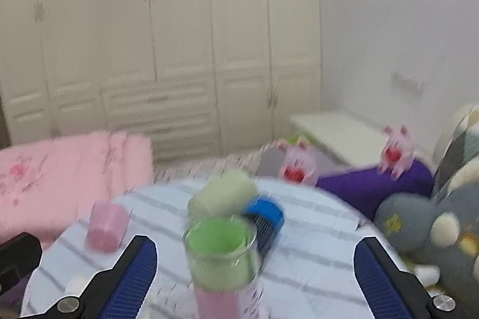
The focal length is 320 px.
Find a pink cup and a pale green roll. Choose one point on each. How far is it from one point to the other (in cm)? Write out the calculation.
Pink cup: at (110, 219), depth ≈ 45.7 cm
Pale green roll: at (226, 193), depth ≈ 50.5 cm
Difference in the image plane ≈ 18.7 cm
Depth difference = 50.5 - 45.7 = 4.8 cm
Straight-line distance = sqrt(difference in the image plane^2 + depth difference^2) = sqrt(18.7^2 + 4.8^2) = 19.3 cm
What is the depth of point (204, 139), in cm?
222.7
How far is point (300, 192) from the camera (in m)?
0.61
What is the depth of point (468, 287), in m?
0.60
